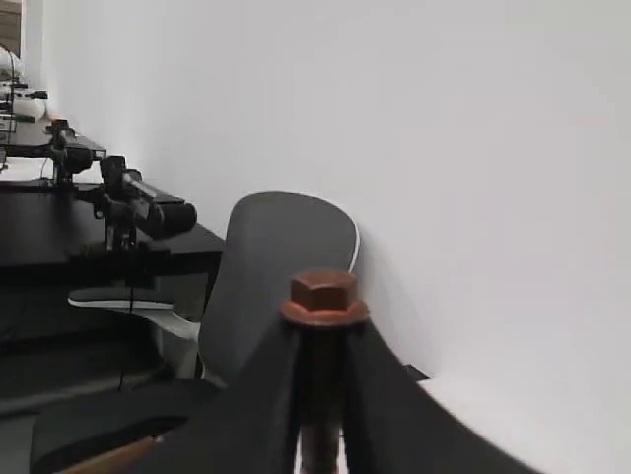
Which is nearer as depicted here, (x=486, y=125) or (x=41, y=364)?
(x=486, y=125)

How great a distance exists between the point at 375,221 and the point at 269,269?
29.1 cm

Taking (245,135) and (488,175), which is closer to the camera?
(488,175)

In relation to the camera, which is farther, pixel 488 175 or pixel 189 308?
pixel 189 308

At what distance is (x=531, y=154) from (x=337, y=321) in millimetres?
711

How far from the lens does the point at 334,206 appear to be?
1.049m

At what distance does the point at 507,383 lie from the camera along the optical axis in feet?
2.584

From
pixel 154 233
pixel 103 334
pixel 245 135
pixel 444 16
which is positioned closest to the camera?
pixel 444 16

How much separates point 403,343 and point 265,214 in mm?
464

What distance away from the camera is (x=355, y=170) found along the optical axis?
3.345 feet

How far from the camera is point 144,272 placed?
1.340 metres

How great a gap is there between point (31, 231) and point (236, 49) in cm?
76.4

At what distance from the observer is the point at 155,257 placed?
134.4 centimetres

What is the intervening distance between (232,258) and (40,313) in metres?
1.540

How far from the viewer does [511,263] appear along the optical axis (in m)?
0.771

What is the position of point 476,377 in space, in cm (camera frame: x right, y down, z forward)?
(27.1, 27.4, 83.0)

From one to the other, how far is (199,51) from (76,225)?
2.104ft

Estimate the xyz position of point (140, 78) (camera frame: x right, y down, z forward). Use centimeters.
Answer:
(-67.0, -52.4, 186.9)

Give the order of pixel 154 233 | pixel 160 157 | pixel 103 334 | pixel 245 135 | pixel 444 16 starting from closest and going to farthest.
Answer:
pixel 444 16 → pixel 154 233 → pixel 245 135 → pixel 160 157 → pixel 103 334

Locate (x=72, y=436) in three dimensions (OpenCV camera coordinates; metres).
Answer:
(-0.525, 0.476, 1.058)

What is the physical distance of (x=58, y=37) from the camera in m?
2.689

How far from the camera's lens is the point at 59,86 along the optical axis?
8.944ft

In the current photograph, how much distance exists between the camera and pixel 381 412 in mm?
74
